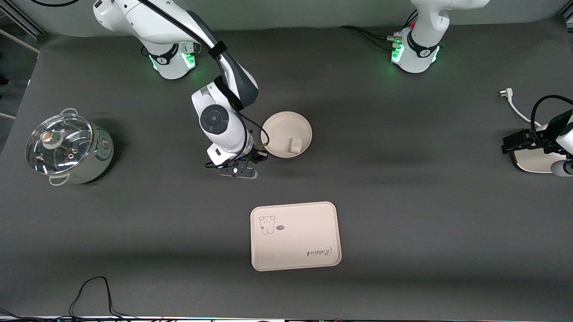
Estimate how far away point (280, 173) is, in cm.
110.0
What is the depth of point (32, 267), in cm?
101.8
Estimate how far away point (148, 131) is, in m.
1.188
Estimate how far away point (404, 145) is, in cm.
111.5
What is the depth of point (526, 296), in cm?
91.2
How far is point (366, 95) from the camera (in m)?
1.194
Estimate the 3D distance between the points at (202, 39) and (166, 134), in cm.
61.0
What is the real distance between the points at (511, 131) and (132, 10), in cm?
129.5
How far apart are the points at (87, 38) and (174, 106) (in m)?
0.604
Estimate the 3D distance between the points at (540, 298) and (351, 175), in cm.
69.2
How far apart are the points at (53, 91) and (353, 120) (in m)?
1.306
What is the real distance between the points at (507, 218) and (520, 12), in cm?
90.8
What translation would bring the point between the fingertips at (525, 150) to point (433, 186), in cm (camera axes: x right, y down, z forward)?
-1.6, 11.6, 38.5
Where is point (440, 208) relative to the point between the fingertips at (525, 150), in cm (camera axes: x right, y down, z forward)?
-0.6, 19.1, 35.8
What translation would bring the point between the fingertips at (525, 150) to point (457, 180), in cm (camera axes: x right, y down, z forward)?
7.2, 9.4, 38.9
